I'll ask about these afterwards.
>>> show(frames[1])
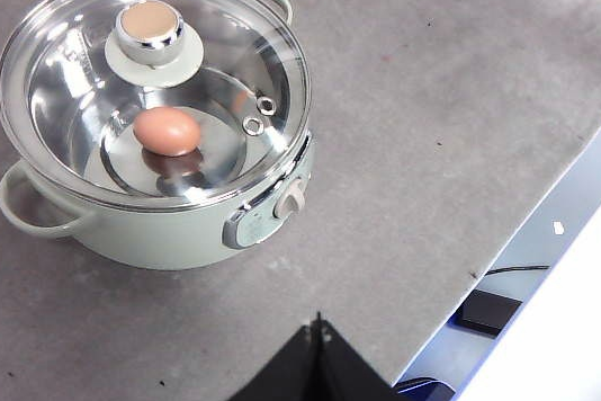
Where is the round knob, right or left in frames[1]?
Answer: left
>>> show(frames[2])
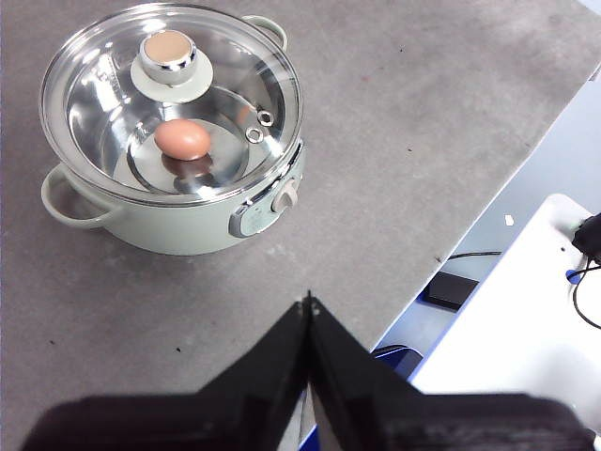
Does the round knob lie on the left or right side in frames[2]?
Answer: left
